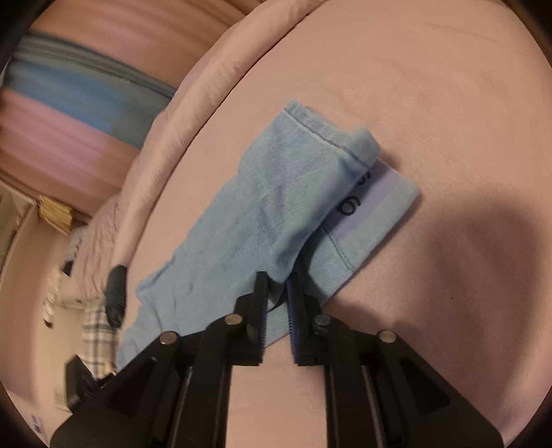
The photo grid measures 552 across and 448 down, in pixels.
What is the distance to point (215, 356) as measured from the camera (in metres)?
0.060

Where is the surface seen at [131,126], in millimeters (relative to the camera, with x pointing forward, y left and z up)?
(1080, 983, 678)

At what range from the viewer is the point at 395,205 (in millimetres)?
113

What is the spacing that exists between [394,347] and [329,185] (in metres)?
0.094

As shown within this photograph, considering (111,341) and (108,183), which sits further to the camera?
(108,183)

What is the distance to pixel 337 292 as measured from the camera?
0.423ft

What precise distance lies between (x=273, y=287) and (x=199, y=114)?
52.2 centimetres

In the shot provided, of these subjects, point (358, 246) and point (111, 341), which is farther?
point (111, 341)

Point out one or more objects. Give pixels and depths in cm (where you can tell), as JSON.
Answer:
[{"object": "plaid pillow", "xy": [97, 331]}, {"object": "dark garment", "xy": [116, 296], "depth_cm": 62.1}]

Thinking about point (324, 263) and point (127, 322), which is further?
point (127, 322)

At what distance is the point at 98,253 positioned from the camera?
0.942m

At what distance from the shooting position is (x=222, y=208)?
236 millimetres

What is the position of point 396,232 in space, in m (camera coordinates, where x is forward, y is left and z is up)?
(0.116, -0.068, -0.002)

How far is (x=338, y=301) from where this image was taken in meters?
0.127

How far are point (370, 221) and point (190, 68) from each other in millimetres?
1379

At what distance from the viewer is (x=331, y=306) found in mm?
128

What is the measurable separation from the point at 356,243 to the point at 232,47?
0.554 metres

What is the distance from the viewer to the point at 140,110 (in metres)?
1.016
